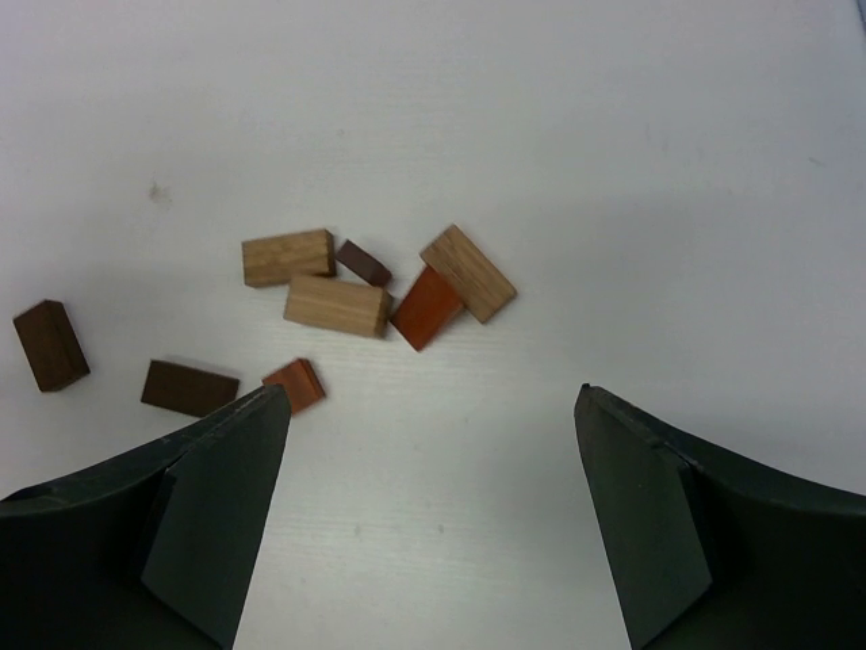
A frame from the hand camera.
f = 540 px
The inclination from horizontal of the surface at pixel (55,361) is 2 deg.
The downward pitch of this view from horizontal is 80 deg.
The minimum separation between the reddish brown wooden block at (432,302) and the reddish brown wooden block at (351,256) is 17 mm.
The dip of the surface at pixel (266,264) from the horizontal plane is 1 deg.
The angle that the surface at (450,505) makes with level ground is 0 deg.
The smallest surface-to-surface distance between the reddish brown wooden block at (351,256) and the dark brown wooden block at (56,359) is 197 mm.
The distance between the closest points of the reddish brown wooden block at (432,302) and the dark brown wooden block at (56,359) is 218 mm.
